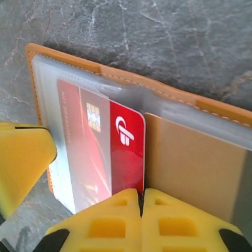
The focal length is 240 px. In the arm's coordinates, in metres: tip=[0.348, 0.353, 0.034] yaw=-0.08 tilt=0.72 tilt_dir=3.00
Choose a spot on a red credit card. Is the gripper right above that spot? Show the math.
Red credit card: at (124, 148)
Going straight down, the gripper lands at: (164, 183)
Error right in the image ≈ -0.010 m
Error up in the image ≈ 0.019 m
Image right, in the arm's axes = (cos(yaw), sin(yaw)) = (cos(-0.08), sin(-0.08)) = (0.997, -0.080)
Image up, in the arm's axes = (-sin(yaw), cos(yaw)) = (0.080, 0.997)
Move = error right × image right + error up × image up = -0.010 × (0.997, -0.080) + 0.019 × (0.080, 0.997) = (-0.008, 0.020) m
Target = tip + move = (0.348, 0.353) + (-0.008, 0.020) = (0.340, 0.373) m
Length of the move = √((-0.008)² + 0.020²) = 0.022 m
Lined up (within 0.02 m)? 0.022 ≥ 0.02, so no
